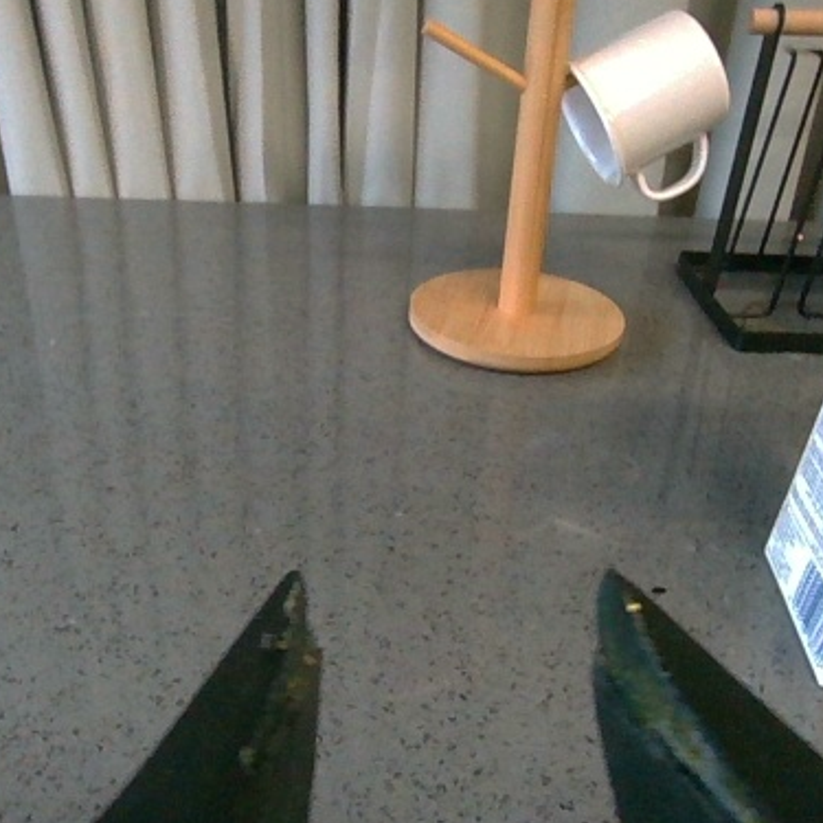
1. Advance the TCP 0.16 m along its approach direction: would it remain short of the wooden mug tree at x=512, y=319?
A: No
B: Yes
B
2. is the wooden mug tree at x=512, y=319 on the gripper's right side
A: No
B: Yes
B
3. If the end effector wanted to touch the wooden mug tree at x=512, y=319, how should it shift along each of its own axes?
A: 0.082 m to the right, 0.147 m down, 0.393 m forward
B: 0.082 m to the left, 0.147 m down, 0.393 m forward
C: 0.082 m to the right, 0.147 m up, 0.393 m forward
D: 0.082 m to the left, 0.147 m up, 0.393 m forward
A
